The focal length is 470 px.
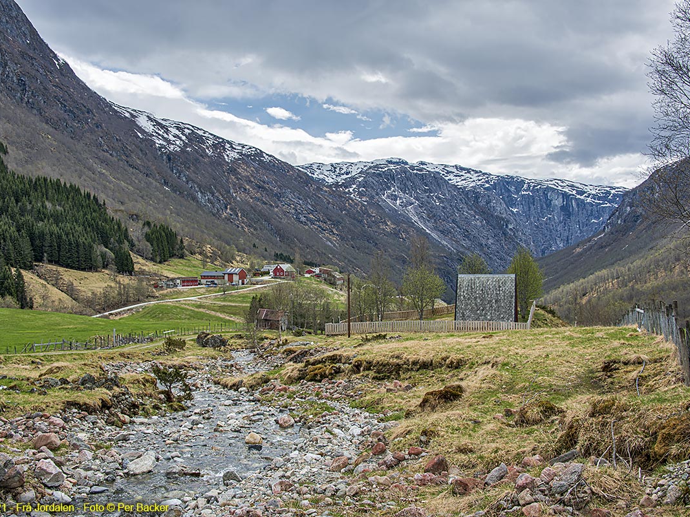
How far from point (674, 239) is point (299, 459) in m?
16.8

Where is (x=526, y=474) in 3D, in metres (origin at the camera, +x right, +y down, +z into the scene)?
(3.62, 4.34, 9.49)

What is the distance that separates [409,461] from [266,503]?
13.8ft

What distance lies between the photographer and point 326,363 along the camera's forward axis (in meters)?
32.4

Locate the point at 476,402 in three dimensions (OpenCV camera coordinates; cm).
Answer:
(502, 550, 1804)

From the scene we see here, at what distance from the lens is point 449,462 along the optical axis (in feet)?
39.9

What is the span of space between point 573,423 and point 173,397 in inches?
816

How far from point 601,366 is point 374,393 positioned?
10.2 meters

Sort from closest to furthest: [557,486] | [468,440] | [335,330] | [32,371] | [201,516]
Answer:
[557,486] < [201,516] < [468,440] < [32,371] < [335,330]

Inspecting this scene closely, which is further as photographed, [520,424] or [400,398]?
[400,398]

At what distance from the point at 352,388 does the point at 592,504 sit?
59.1ft

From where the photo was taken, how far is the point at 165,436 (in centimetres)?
1845

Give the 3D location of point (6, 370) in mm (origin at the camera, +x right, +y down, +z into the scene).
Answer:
(-18355, 6096, 24817)

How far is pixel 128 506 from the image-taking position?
38.4 ft

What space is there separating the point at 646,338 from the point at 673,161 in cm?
1181

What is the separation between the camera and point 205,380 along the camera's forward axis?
3505cm

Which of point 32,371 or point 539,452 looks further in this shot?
point 32,371

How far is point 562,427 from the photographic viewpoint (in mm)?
12609

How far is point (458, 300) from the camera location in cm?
6106

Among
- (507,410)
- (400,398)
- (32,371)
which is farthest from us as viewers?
(32,371)

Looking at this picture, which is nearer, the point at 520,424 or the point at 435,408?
the point at 520,424

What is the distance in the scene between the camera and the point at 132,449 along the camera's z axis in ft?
53.9

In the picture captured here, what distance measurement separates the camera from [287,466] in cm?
1425
